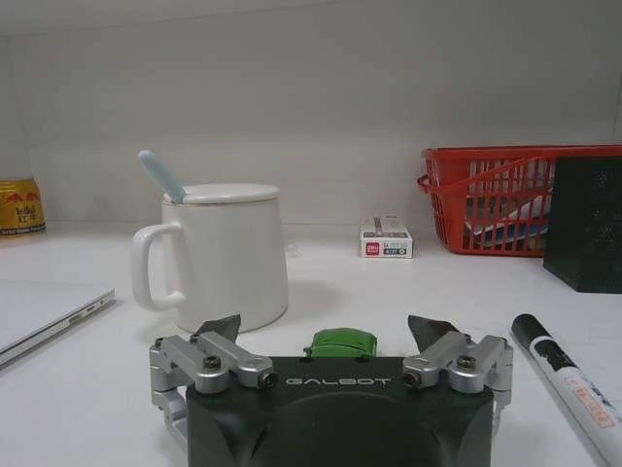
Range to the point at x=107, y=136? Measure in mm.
The depth is 685 millimetres.
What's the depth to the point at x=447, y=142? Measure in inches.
22.4 inches.
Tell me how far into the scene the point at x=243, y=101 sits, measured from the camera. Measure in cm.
Roughly 61.3 centimetres.
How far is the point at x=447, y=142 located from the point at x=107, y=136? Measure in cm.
The distance is about 58.6 centimetres.
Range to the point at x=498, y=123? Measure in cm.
It's roughly 54.7 centimetres from the lens.
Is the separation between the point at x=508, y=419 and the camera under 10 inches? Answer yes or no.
Yes.
